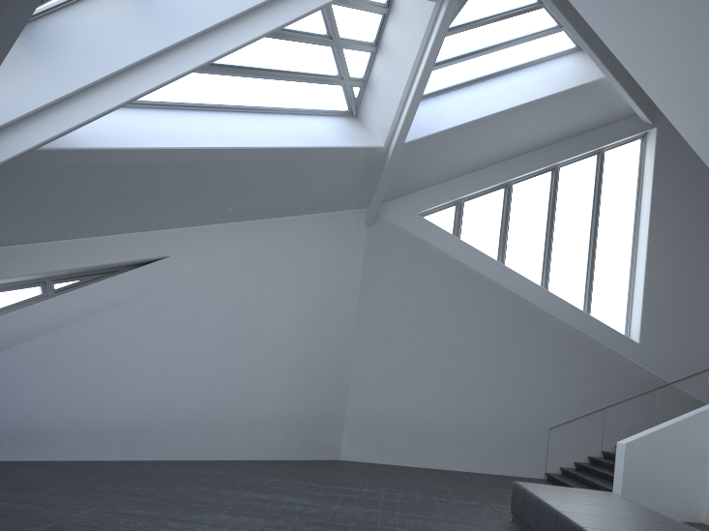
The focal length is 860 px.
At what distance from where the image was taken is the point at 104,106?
1196 centimetres

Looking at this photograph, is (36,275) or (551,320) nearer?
(36,275)

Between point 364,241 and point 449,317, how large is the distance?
281 centimetres

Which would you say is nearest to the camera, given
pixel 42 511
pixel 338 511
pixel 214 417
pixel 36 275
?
pixel 42 511

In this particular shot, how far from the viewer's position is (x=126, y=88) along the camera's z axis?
1208 cm

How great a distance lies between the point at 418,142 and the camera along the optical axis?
1942 cm

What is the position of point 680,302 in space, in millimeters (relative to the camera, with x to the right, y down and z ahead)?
(8684, 974, 22419)

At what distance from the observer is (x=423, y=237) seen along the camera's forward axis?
2098 centimetres

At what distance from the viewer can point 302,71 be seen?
55.1ft

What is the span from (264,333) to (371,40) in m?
6.33

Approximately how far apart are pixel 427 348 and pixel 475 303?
1.70 meters

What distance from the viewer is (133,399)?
14.9 metres

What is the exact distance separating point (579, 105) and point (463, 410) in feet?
26.4

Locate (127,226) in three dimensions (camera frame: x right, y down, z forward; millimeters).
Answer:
(-3883, -655, 14959)

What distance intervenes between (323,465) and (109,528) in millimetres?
9770

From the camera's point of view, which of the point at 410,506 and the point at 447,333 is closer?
the point at 410,506

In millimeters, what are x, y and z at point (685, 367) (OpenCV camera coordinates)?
(8768, 2687, 22230)

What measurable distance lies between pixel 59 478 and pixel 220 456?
5.20 m

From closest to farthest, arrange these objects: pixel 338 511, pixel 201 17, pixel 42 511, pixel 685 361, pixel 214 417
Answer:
pixel 42 511 < pixel 338 511 < pixel 201 17 < pixel 214 417 < pixel 685 361

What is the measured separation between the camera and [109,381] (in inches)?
570

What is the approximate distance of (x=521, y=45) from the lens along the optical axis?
20.0 m

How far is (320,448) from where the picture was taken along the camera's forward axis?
63.2 feet

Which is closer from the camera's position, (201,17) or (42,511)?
(42,511)
